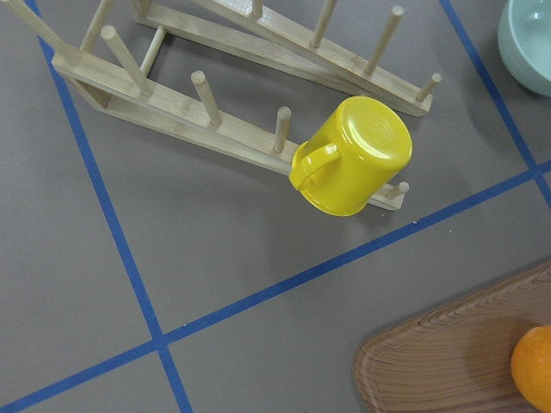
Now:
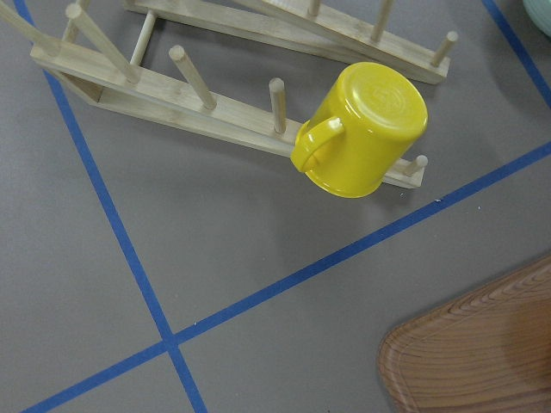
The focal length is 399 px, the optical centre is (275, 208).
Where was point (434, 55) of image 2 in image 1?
[419, 91]
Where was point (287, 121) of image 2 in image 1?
[286, 142]
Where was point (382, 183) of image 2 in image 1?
[367, 204]
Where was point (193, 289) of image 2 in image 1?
[185, 292]
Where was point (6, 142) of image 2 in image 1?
[9, 139]
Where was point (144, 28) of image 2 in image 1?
[153, 42]
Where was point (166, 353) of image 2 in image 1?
[155, 352]
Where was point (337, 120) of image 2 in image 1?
[333, 146]
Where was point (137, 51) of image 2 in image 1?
[145, 63]
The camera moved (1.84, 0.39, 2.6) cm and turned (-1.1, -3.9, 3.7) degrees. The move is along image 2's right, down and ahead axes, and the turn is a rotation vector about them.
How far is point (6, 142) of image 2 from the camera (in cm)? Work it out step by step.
Match in image 1: (9, 139)
Lens distortion: small
With the camera's turn undone = (9, 139) rotated by (1.1, 3.9, -3.7) degrees = (42, 150)
Shift in x = 42 - 6 = 36 px
Pixels from centre = 42 - 275 = -233 px
Depth = (focal length * move right - pixels from centre * move ahead) / shift = (399 * 1.84 - (-233) * 2.6) / 36 = (734.16 - (-605.8)) / 36 = 1339.96 / 36 = 37.2 cm
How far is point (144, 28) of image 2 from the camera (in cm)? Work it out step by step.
Match in image 1: (153, 42)
Lens distortion: small
With the camera's turn undone = (153, 42) rotated by (1.1, 3.9, -3.7) degrees = (171, 44)
Shift in x = 171 - 144 = 27 px
Pixels from centre = 171 - 275 = -104 px
Depth = (focal length * move right - pixels from centre * move ahead) / shift = (399 * 1.84 - (-104) * 2.6) / 27 = (734.16 - (-270.4)) / 27 = 1004.56 / 27 = 37.2 cm
